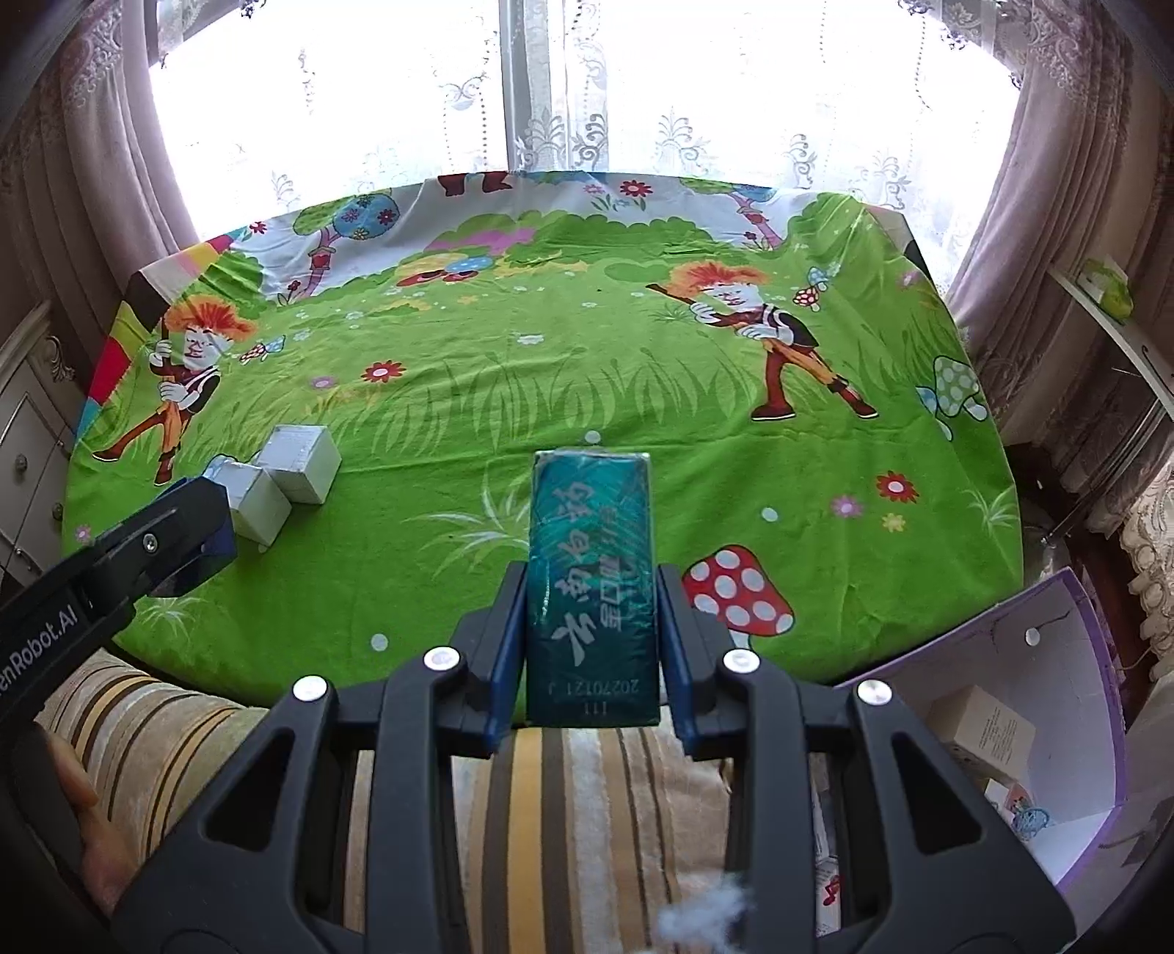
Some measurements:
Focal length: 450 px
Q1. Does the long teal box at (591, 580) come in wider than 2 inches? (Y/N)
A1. N

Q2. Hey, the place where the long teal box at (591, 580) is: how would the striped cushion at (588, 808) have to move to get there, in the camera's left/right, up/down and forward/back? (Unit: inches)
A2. 0.1 inches right, 3.6 inches up, 0.7 inches back

